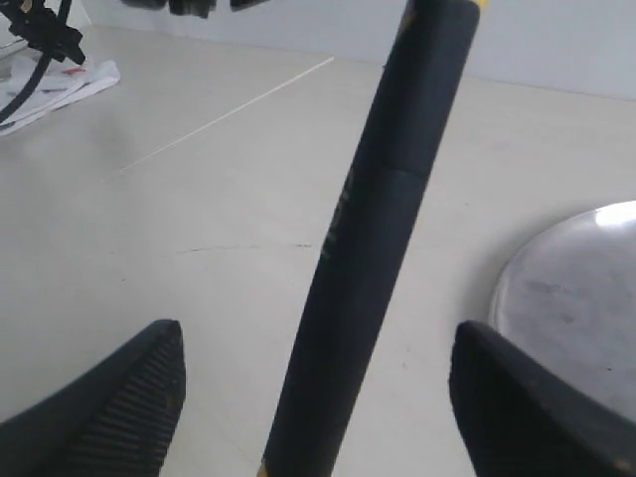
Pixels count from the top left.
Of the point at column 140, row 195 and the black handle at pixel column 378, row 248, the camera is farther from the point at column 140, row 195.
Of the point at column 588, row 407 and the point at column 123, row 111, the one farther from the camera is the point at column 123, row 111.
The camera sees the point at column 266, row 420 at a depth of 307 mm.
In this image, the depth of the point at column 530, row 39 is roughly 571 mm.
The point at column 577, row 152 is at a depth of 448 mm.
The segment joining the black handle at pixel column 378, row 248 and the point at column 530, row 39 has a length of 572 mm.
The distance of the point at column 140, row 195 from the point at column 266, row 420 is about 353 mm.
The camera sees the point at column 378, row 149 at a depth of 94 mm.
